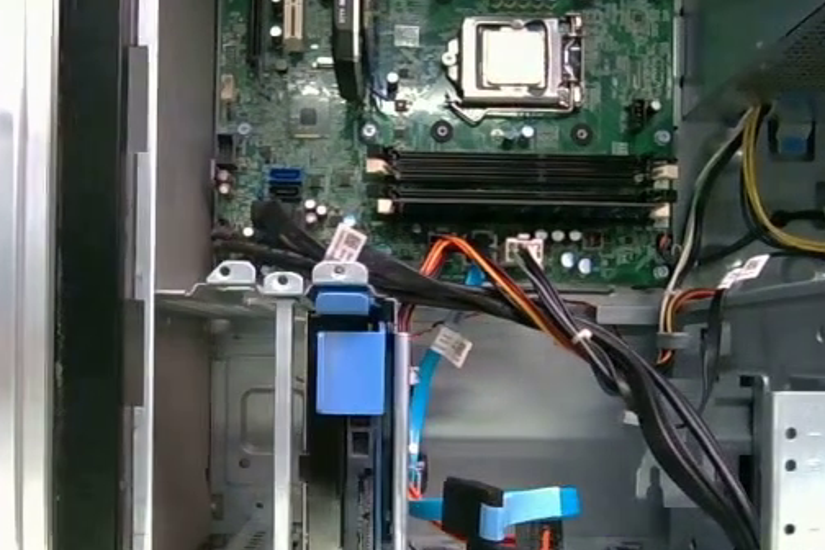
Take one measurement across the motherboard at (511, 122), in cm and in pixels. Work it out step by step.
Physical span ≈ 24.4 cm
Edge pixels: (218, 122), (673, 122)
Apparent span = 673 - 218 = 455 px
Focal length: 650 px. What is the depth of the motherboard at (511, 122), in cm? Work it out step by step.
Distance = focal length · physical span / apparent span = 650 · 24.4 / 455 = 34.9 cm
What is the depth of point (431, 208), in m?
0.329
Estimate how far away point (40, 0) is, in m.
0.362
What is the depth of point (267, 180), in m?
0.343
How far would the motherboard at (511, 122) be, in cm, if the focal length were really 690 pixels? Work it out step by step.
Distance = focal length · physical span / apparent span = 690 · 24.4 / 455 = 37.0 cm
